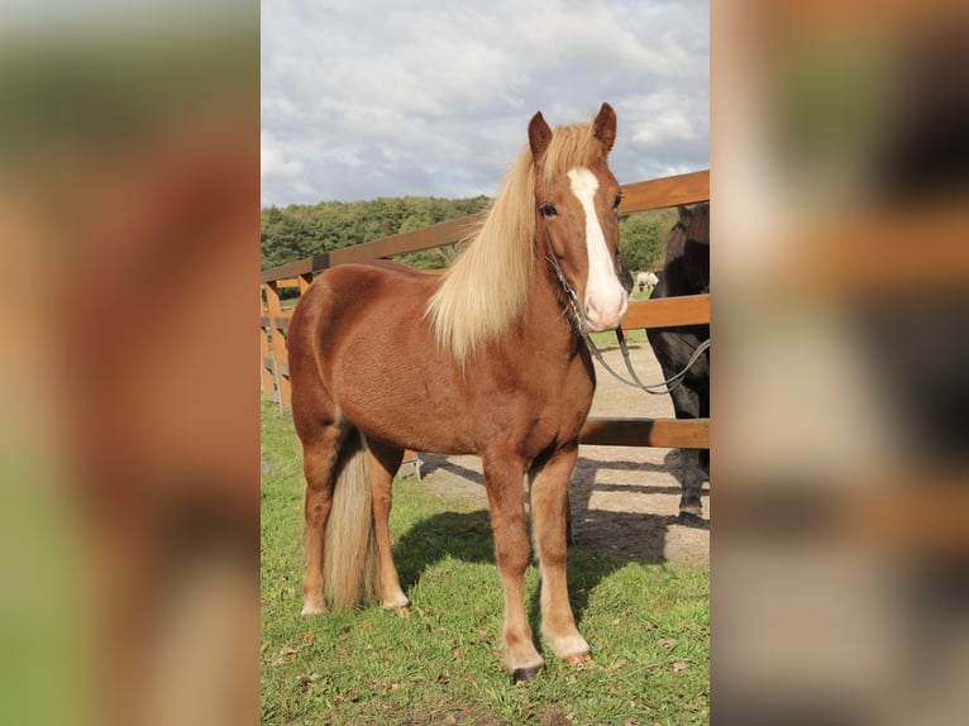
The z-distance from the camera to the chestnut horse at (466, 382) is 107.5 inches.
